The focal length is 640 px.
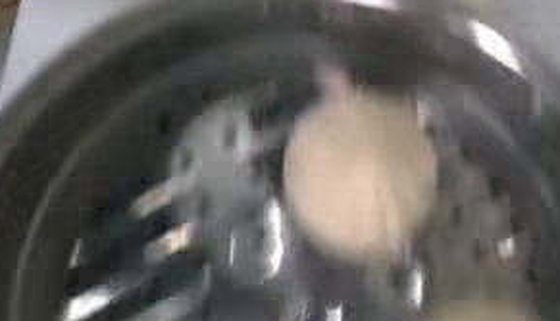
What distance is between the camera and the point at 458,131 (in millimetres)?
308

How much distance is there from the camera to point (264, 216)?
1.056 ft

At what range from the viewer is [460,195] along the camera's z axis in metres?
0.32

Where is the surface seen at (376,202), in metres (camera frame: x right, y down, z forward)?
(0.045, 0.020, 0.294)

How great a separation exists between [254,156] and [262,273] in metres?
0.06

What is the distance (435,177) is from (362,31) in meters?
0.08

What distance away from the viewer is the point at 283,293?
0.32 metres

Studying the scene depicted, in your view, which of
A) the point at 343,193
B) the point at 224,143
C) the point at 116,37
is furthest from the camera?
the point at 224,143

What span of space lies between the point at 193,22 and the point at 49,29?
0.893ft

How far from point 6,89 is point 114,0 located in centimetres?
10.2

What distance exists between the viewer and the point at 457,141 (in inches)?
12.26

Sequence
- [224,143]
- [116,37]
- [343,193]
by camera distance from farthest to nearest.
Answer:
[224,143] → [343,193] → [116,37]

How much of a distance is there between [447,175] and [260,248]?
4.00 inches

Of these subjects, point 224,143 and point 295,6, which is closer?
point 295,6

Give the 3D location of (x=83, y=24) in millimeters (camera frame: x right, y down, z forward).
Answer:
(-143, -99, 505)

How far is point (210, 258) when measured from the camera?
0.32m

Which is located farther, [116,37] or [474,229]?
[474,229]

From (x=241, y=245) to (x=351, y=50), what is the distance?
109mm

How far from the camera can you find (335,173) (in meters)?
0.30

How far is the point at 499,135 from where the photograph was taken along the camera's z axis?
0.30 metres

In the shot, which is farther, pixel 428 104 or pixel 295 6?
pixel 428 104

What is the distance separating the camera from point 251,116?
33.1 cm

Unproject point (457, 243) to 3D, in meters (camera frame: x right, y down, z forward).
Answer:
(0.091, 0.042, 0.314)
